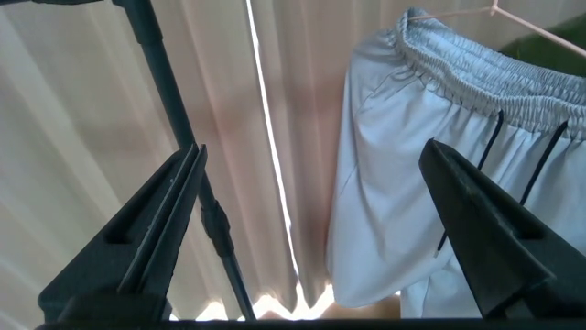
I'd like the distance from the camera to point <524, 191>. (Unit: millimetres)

332 millimetres

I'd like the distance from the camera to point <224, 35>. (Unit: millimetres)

462 millimetres

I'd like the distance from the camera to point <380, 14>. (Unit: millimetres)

477 millimetres

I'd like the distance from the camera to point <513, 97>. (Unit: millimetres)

298 millimetres

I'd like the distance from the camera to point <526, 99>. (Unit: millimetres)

289 millimetres

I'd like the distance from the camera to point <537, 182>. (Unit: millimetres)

324 millimetres

